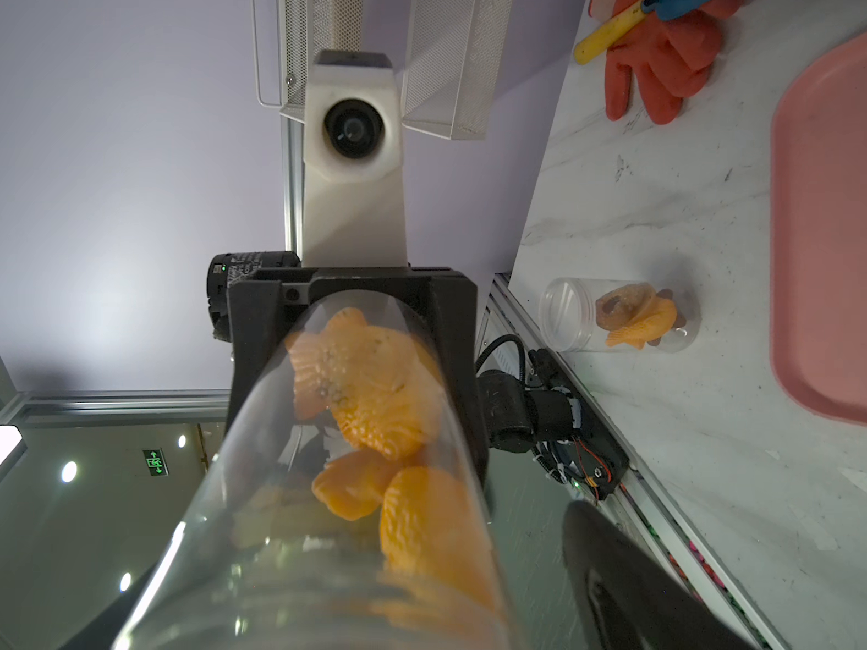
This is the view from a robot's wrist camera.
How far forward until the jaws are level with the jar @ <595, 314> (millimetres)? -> Around 234 mm to go.
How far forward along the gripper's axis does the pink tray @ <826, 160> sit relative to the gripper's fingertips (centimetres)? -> 20.2 cm more.
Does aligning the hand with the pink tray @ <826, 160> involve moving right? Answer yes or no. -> yes
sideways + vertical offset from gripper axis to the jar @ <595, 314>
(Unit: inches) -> You'd move 6.9 in right and 2.4 in down.
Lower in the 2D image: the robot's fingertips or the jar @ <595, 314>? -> The robot's fingertips are lower in the 2D image.
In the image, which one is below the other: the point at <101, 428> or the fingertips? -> In the image, the fingertips are below the point at <101, 428>.
